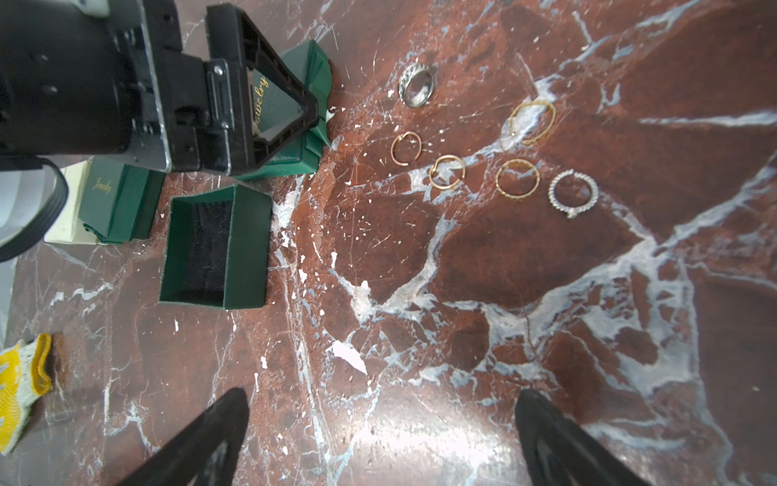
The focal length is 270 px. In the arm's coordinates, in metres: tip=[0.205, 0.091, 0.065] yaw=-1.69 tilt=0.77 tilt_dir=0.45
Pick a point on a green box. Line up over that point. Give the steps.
Green box: pixel (214, 274)
Spot straight below the gripper: (431, 361)
Gap right in the picture ≈ -0.169 m
Gap up in the picture ≈ 0.046 m
Picture right, in the arm's axes = (cos(yaw), sin(yaw)) = (cos(-1.69), sin(-1.69)) = (-0.119, -0.993)
Picture up, in the arm's axes = (-sin(yaw), cos(yaw)) = (0.993, -0.119)
Move = gap right × picture right + gap up × picture up = -0.169 × (-0.119, -0.993) + 0.046 × (0.993, -0.119) = (0.066, 0.162) m
Goal = tip + move = (0.205, 0.091) + (0.066, 0.162) = (0.271, 0.253) m
Length of the move = √(0.066² + 0.162²) = 0.175 m
Lined up before moving (within 0.02 m)? 0.175 ≥ 0.02, so no
